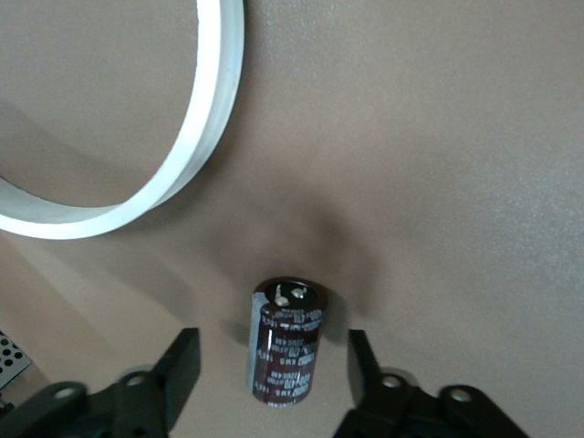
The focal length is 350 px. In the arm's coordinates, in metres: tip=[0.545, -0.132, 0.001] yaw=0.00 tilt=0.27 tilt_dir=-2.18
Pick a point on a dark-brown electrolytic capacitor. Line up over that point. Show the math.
Dark-brown electrolytic capacitor: pixel (287, 339)
Going straight down, the gripper lands at: (272, 356)
Offset right in the picture ~ 0.012 m
Offset up in the picture ~ 0.026 m
Picture right, in the arm's axes = (cos(yaw), sin(yaw)) = (cos(0.00), sin(0.00)) = (1.000, 0.000)
Picture up, in the arm's axes = (-sin(yaw), cos(yaw)) = (0.000, 1.000)
Move = offset right * picture right + offset up * picture up = 0.012 * (1.000, 0.000) + 0.026 * (0.000, 1.000) = (0.012, 0.026) m
New position = tip + move = (0.545, -0.132) + (0.012, 0.026) = (0.557, -0.106) m
Length of the move = sqrt(0.012**2 + 0.026**2) = 0.029 m
Lined up before the move (within 0.02 m)? 0.029 >= 0.02, so no
